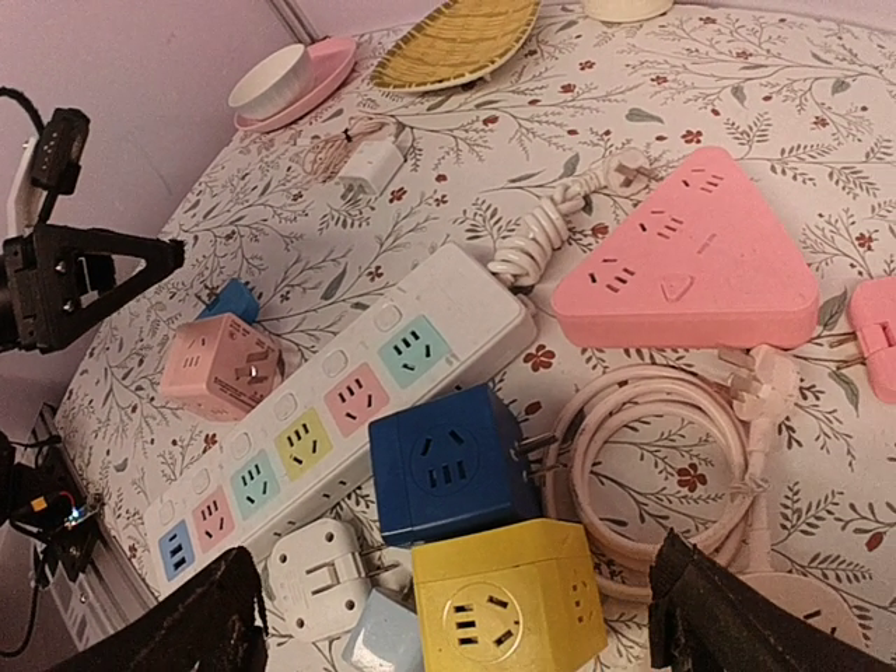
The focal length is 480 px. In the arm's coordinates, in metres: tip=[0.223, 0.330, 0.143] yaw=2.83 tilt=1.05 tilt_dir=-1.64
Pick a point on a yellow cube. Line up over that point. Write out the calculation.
Yellow cube: pixel (508, 601)
Going straight down, the gripper lands at: (534, 582)
Error right in the image ≈ -0.010 m
Error up in the image ≈ -0.006 m
Image right, in the arm's axes = (cos(yaw), sin(yaw)) = (cos(2.83), sin(2.83)) = (-0.952, 0.307)
Image up, in the arm's axes = (-sin(yaw), cos(yaw)) = (-0.307, -0.952)
Move = error right × image right + error up × image up = -0.010 × (-0.952, 0.307) + (-0.006) × (-0.307, -0.952) = (0.011, 0.003) m
Goal = tip + move = (0.223, 0.330) + (0.011, 0.003) = (0.234, 0.333) m
Distance to move = √(0.011² + 0.003²) = 0.011 m
Lined up already (within 0.02 m)? 0.011 < 0.02, so yes
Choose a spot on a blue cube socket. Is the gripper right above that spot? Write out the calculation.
Blue cube socket: pixel (452, 479)
Going straight down, the gripper lands at: (534, 582)
Error right in the image ≈ -0.032 m
Error up in the image ≈ 0.043 m
Image right, in the arm's axes = (cos(yaw), sin(yaw)) = (cos(2.83), sin(2.83)) = (-0.952, 0.307)
Image up, in the arm's axes = (-sin(yaw), cos(yaw)) = (-0.307, -0.952)
Move = error right × image right + error up × image up = -0.032 × (-0.952, 0.307) + 0.043 × (-0.307, -0.952) = (0.017, -0.051) m
Goal = tip + move = (0.223, 0.330) + (0.017, -0.051) = (0.240, 0.279) m
Distance to move = √(0.017² + (-0.051)²) = 0.054 m
Lined up (within 0.02 m)? 0.054 ≥ 0.02, so no
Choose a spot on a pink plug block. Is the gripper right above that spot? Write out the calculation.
Pink plug block: pixel (221, 363)
Going straight down, the gripper lands at: (534, 582)
Error right in the image ≈ -0.195 m
Error up in the image ≈ 0.134 m
Image right, in the arm's axes = (cos(yaw), sin(yaw)) = (cos(2.83), sin(2.83)) = (-0.952, 0.307)
Image up, in the arm's axes = (-sin(yaw), cos(yaw)) = (-0.307, -0.952)
Move = error right × image right + error up × image up = -0.195 × (-0.952, 0.307) + 0.134 × (-0.307, -0.952) = (0.145, -0.187) m
Goal = tip + move = (0.223, 0.330) + (0.145, -0.187) = (0.368, 0.143) m
Distance to move = √(0.145² + (-0.187)²) = 0.237 m
Lined up (within 0.02 m)? 0.237 ≥ 0.02, so no
